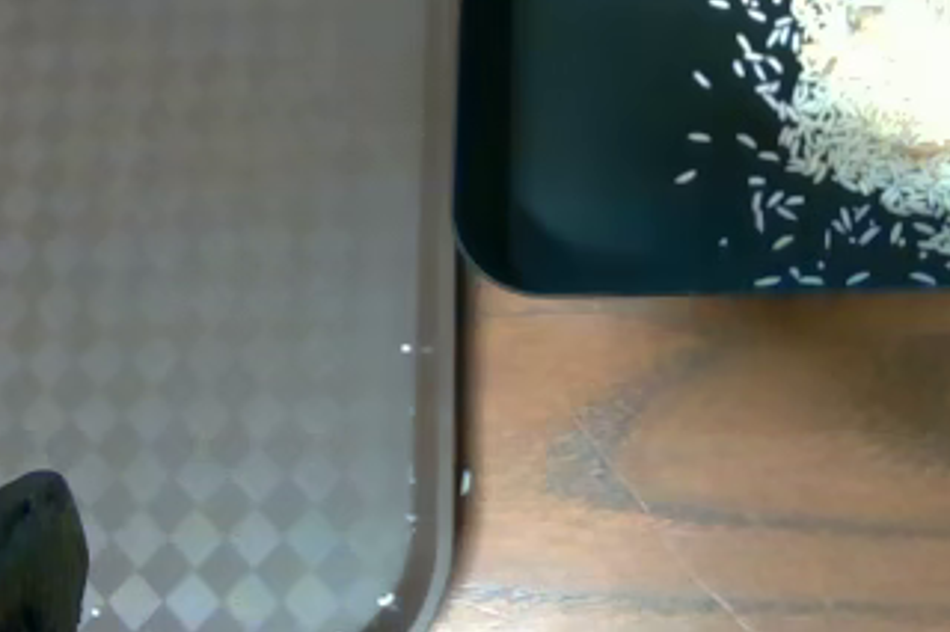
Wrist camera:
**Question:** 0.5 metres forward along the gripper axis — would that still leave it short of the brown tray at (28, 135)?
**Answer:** No

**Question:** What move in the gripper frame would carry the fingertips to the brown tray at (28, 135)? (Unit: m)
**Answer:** left: 0.175, down: 0.044, forward: 0.233

